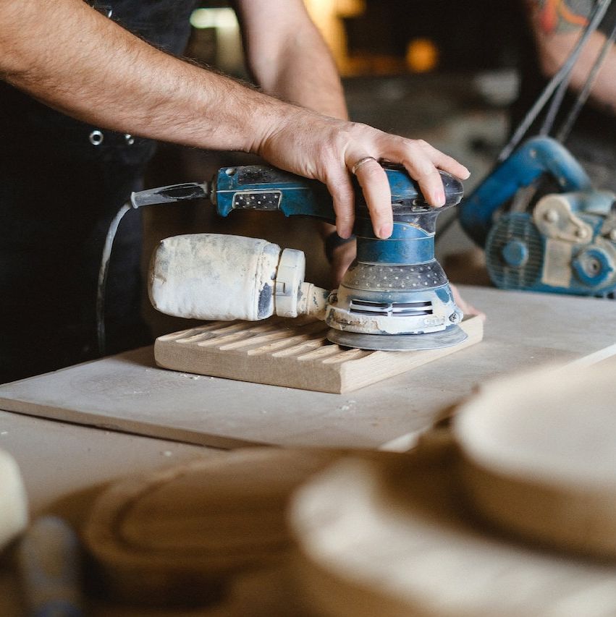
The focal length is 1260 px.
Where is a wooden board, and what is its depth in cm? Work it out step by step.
Location: (290, 354)
Opposite edges: (154, 351), (478, 340)
Apparent size = √((478 - 154)² + (351 - 340)²) = 324 px
Actual size ≈ 29.0 cm
Depth = focal length × actual size / apparent size = 1260 × 29.0 / 324 = 112.8 cm
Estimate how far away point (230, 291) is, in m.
1.136
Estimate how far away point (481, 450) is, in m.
0.691
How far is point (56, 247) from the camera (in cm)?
144.6
